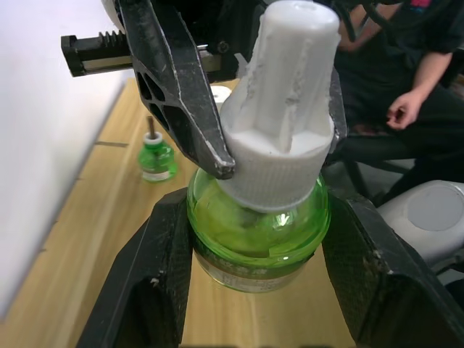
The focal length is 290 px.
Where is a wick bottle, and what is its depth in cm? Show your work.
Location: (154, 157)
Edges: (139, 152), (169, 145)
Apparent size = √((169 − 139)² + (152 − 145)²) = 31 px
Real size ≈ 3.4 cm
Depth = focal length × real size ÷ apparent size = 290 × 3.4 ÷ 31 = 31.8 cm
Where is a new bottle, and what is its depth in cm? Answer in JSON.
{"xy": [255, 235], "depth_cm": 6.9}
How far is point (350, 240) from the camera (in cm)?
6.9
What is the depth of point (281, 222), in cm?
6.9
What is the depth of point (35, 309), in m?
0.21
